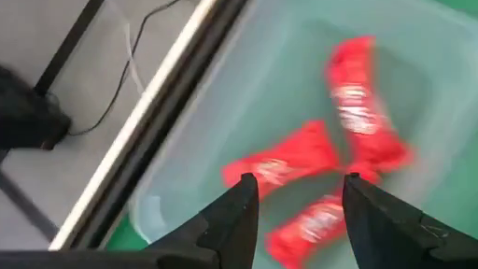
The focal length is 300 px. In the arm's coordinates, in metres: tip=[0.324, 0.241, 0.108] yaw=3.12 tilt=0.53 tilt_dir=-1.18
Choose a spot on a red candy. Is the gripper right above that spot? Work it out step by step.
Red candy: pixel (303, 156)
Where the gripper would land: (324, 182)
Gap right in the image: about -0.011 m
Gap up in the image: about 0.017 m
Image right, in the arm's axes = (cos(yaw), sin(yaw)) = (cos(3.12), sin(3.12)) = (-1.000, 0.022)
Image up, in the arm's axes = (-sin(yaw), cos(yaw)) = (-0.022, -1.000)
Move = gap right * image right + gap up * image up = -0.011 * (-1.000, 0.022) + 0.017 * (-0.022, -1.000) = (0.011, -0.017) m
Goal = tip + move = (0.324, 0.241) + (0.011, -0.017) = (0.335, 0.224) m
Distance to move = sqrt(0.011^2 + (-0.017)^2) = 0.02025 m
Lined up (within 0.02 m)? 0.02025 >= 0.02, so no
